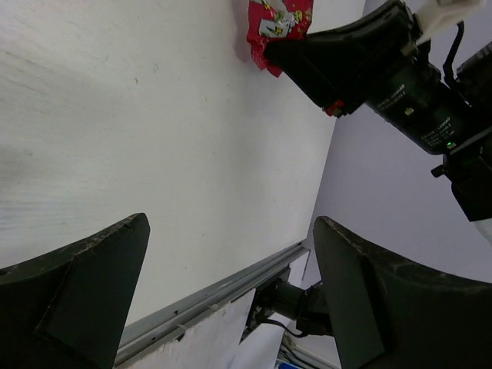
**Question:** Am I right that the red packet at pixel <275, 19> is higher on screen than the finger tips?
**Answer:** yes

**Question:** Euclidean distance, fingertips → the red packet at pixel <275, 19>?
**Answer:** about 7.8 inches

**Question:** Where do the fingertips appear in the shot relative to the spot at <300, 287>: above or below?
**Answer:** above

